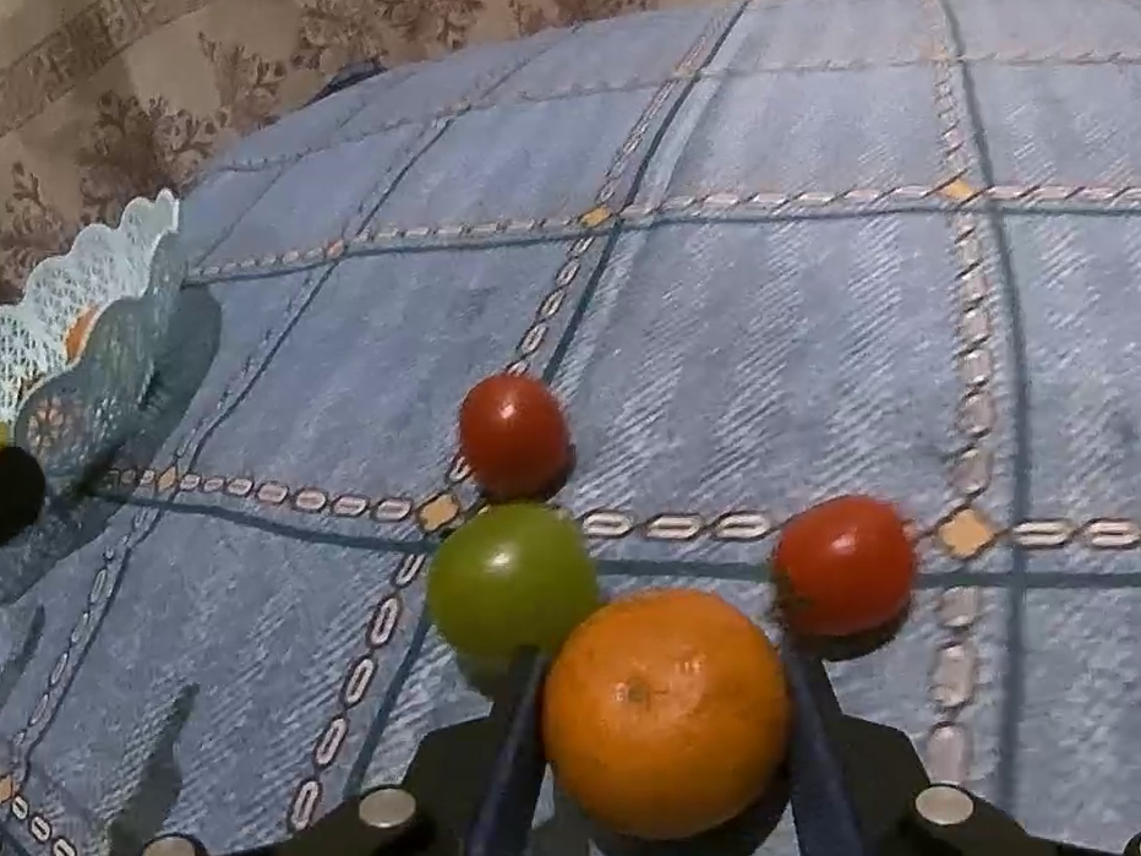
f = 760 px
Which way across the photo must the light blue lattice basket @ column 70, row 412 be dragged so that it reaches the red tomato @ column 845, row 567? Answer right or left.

right

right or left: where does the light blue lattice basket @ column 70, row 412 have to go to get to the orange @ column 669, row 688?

right

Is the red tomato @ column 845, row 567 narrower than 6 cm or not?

yes

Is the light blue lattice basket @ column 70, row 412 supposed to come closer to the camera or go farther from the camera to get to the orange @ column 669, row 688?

closer

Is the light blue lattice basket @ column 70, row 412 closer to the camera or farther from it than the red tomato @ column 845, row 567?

farther

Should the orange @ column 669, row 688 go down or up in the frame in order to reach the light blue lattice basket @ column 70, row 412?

up

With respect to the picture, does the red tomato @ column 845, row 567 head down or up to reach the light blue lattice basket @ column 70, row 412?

up

